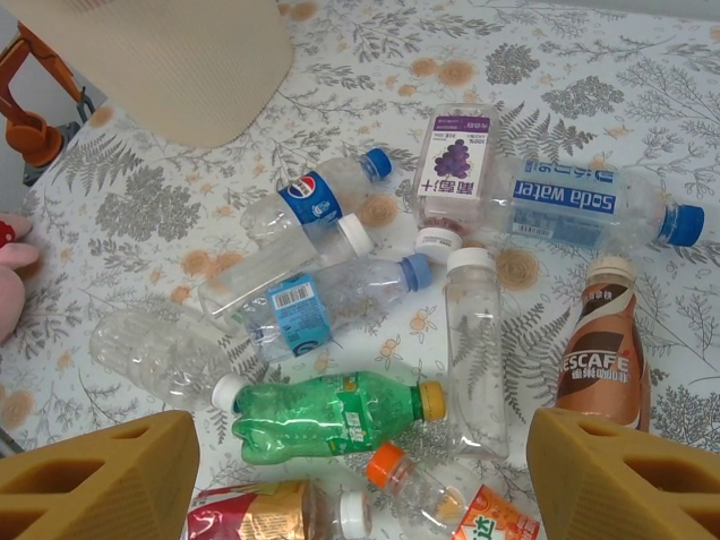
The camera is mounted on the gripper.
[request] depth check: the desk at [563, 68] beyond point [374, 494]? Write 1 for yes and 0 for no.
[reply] 1
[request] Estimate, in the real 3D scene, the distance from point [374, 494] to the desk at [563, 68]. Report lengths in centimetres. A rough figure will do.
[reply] That's roughly 46 centimetres.
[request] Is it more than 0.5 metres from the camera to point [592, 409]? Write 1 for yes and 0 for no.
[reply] 0
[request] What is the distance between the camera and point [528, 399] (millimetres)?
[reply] Around 350 millimetres.
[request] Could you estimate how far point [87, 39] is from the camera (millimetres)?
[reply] About 408 millimetres.
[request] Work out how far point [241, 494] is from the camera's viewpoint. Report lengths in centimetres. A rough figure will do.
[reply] About 33 centimetres.
